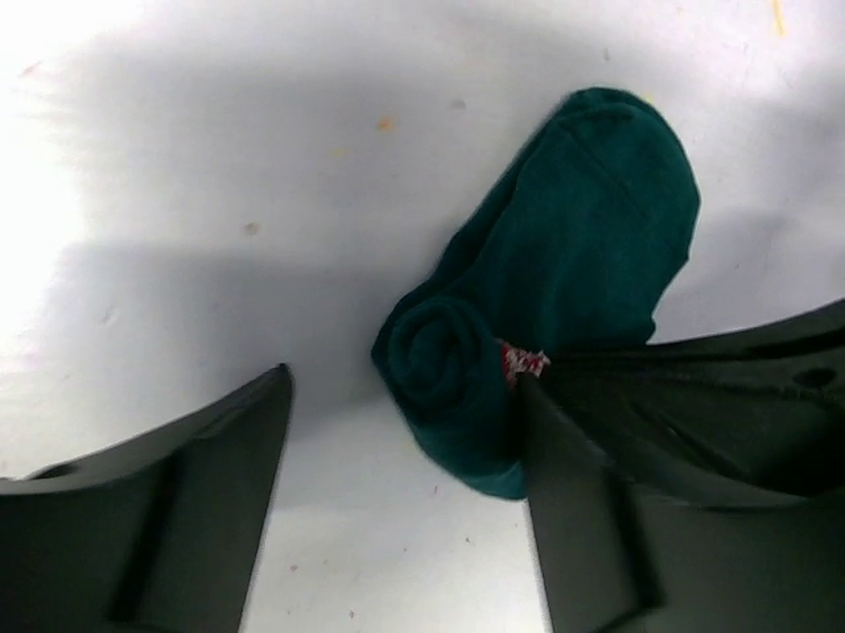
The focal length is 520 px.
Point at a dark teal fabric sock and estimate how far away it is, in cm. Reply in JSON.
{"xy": [568, 256], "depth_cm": 16.2}
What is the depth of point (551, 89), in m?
0.148
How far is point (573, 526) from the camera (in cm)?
9.4
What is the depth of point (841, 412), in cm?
12.5
